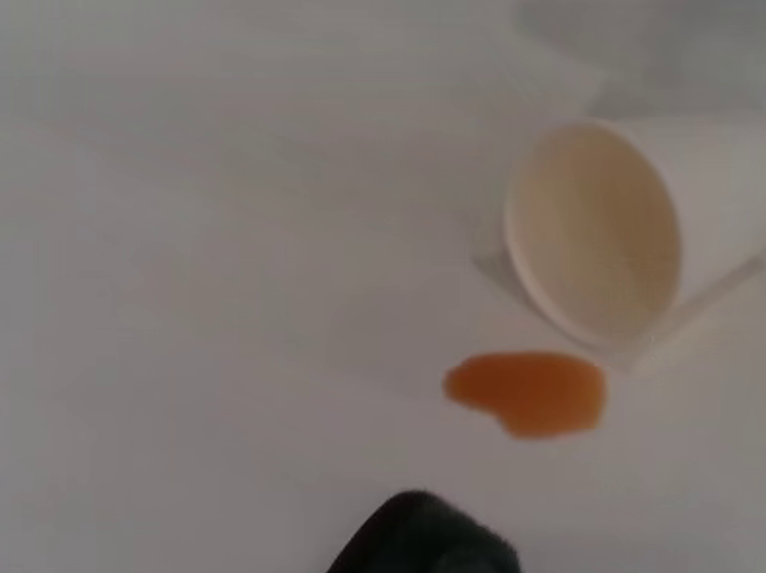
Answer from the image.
Input: How far should the jaws open to grab the white paper cup at column 636, row 215?
Output: 7.0 cm
Input: distance from camera to the white paper cup at column 636, row 215?
Output: 38.1 cm
